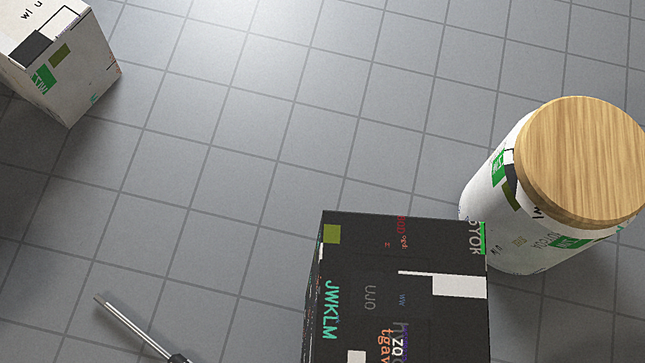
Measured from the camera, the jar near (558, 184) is 340 millimetres away.
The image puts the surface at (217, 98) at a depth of 487 millimetres.
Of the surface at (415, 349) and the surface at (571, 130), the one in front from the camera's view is the surface at (415, 349).
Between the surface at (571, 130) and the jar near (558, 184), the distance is 37 millimetres.
